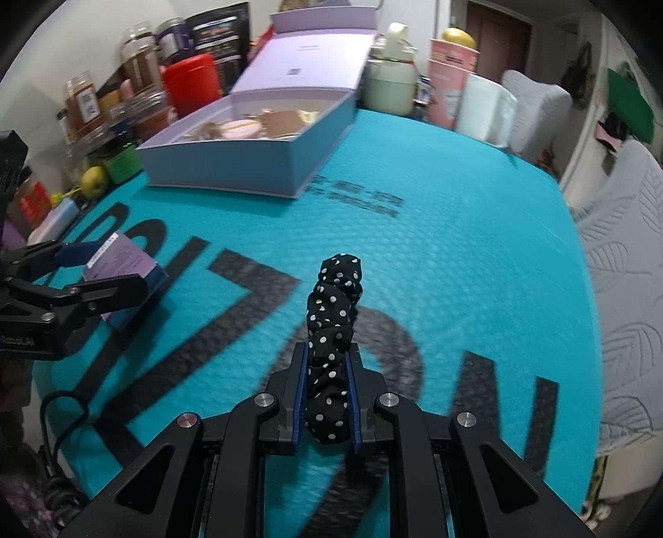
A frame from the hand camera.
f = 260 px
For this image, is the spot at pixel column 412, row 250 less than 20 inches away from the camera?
Yes
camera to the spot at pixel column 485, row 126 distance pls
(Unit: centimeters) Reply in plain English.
The camera is separated from the spot at pixel column 485, row 126 by 30.2 centimeters.
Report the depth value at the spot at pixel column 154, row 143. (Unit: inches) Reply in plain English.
The depth of the spot at pixel column 154, row 143 is 9.4 inches.
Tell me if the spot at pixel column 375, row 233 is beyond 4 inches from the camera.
Yes
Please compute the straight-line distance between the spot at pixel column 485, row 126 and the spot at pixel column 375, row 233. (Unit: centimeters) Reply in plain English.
From the spot at pixel column 485, row 126 to the spot at pixel column 375, row 233 it is 33.2 centimeters.
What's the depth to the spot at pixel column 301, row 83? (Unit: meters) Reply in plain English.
From the lens, the spot at pixel column 301, row 83 is about 0.309 meters away.
